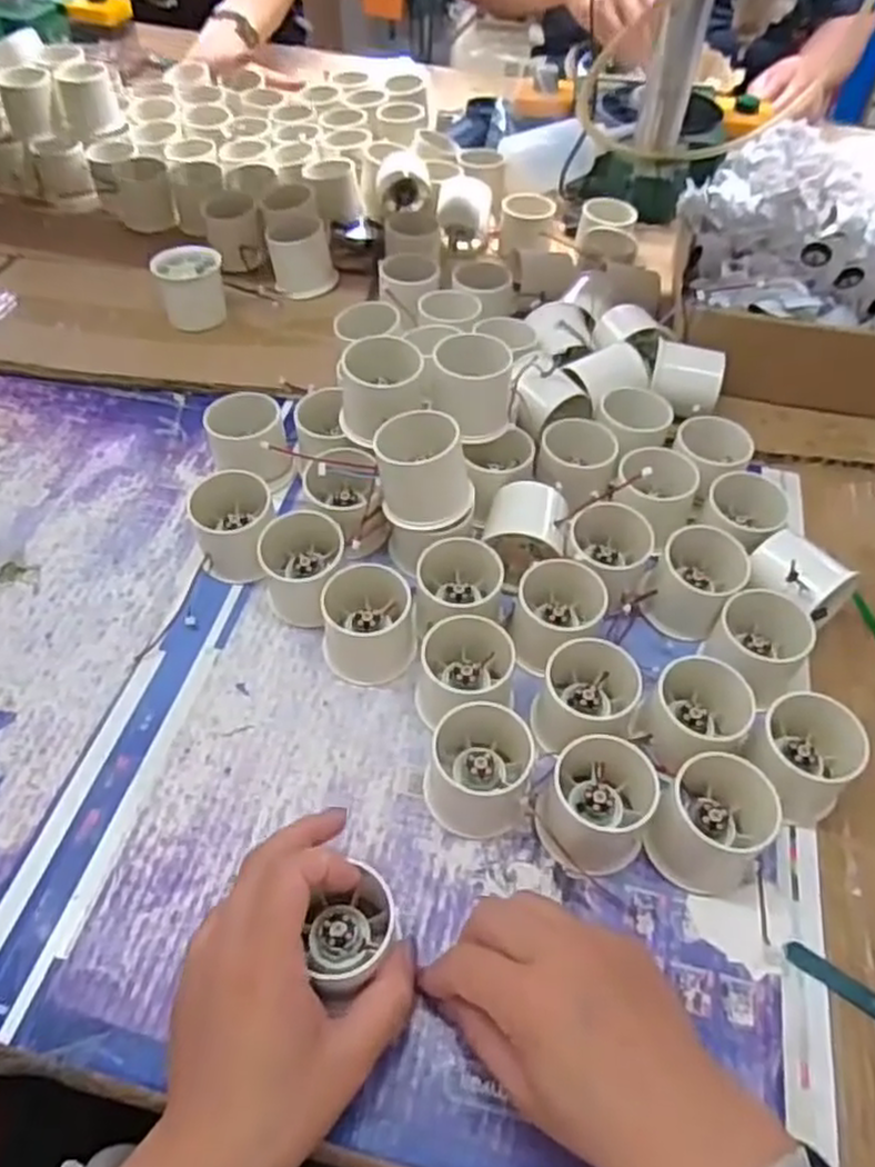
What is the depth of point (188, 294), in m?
0.652
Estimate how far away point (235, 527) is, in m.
0.484
